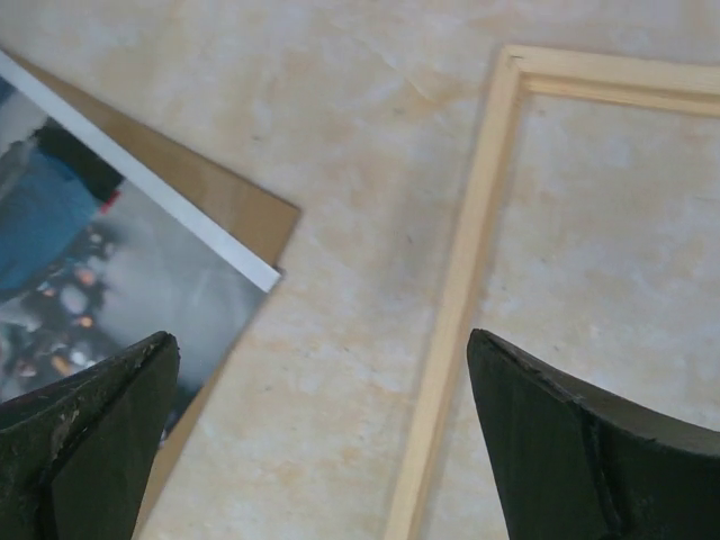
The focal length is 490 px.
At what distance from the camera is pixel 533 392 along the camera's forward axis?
10.4cm

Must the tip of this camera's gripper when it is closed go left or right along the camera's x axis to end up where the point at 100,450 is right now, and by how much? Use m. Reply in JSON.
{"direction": "left", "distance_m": 0.041}

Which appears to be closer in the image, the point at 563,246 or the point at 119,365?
the point at 119,365

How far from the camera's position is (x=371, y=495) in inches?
12.92

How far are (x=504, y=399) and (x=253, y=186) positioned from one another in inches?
10.22

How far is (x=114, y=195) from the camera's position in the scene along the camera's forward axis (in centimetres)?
36.0

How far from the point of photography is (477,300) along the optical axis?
31.2cm

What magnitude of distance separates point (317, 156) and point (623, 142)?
189mm

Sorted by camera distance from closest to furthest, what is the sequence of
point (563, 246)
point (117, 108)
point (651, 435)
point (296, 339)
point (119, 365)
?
point (651, 435), point (119, 365), point (563, 246), point (296, 339), point (117, 108)

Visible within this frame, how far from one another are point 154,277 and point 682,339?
348 millimetres

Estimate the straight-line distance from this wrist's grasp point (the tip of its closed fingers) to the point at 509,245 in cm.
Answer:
19.4

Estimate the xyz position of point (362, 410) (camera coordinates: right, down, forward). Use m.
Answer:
(0.002, 0.095, 0.329)

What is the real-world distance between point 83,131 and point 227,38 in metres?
0.135

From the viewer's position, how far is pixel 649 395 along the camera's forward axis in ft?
0.964

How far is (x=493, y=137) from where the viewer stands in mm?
309

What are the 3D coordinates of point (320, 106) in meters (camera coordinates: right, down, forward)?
(-0.028, -0.111, 0.330)

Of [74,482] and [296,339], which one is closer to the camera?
[74,482]

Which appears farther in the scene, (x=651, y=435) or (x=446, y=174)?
(x=446, y=174)

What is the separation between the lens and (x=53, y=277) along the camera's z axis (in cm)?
37.3

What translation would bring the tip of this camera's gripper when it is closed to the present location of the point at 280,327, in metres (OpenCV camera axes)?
(-0.044, 0.019, 0.190)

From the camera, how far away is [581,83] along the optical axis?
29.7 centimetres

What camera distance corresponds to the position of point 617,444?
0.075 metres

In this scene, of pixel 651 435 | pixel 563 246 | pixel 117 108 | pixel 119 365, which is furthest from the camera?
pixel 117 108

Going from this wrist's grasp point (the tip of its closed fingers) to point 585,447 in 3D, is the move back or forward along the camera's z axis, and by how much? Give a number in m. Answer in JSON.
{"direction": "back", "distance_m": 0.065}

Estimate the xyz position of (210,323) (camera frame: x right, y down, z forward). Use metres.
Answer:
(-0.108, 0.039, 0.345)

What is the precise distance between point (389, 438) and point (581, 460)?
0.833ft

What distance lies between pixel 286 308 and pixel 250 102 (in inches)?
5.80
